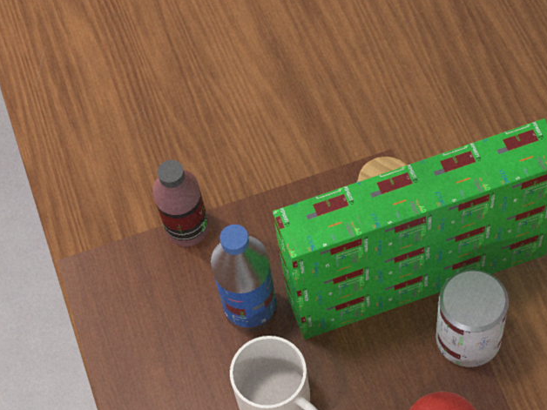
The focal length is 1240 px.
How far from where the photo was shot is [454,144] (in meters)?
1.562

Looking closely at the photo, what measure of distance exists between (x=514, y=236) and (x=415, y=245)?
0.446ft

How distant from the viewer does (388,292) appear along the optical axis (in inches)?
55.77

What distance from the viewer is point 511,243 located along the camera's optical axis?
4.643 ft

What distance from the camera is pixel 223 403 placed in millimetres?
1421

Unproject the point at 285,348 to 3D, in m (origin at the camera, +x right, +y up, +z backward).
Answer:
(0.013, -0.160, -1.383)

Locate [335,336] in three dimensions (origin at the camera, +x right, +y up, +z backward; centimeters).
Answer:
(7.3, -15.3, -144.9)

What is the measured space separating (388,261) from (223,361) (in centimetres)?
24.1

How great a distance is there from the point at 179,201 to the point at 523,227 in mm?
391

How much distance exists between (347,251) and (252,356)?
19.1 cm

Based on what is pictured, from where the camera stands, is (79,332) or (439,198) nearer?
(439,198)

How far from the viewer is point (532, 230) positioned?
1404mm

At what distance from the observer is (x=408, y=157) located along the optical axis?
1559 mm

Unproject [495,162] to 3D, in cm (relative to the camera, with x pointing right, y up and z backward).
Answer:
(23.1, 4.5, -129.8)

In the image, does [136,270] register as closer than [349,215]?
No

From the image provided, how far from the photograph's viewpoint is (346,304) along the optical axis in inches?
55.29

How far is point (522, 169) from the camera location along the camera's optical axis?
1292 mm

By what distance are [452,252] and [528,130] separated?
0.165 metres

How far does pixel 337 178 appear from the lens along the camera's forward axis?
155.2cm

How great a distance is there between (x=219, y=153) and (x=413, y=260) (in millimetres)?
337
